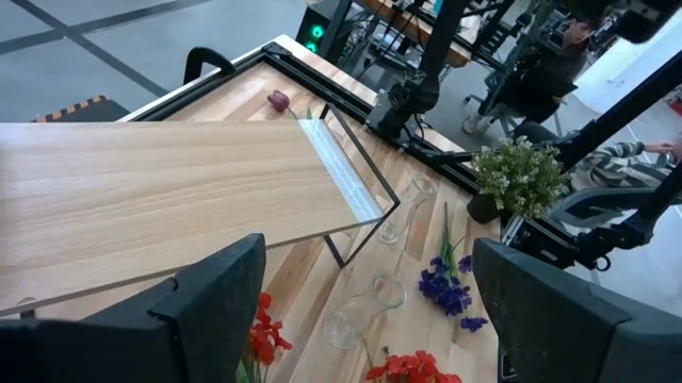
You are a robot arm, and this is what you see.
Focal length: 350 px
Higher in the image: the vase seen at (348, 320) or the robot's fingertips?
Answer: The robot's fingertips
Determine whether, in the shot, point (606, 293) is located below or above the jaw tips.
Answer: Below
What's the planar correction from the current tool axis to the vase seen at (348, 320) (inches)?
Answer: Left by 0.1 in and down by 11.1 in
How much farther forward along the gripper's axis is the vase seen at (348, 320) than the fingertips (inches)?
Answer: Around 12.0 in
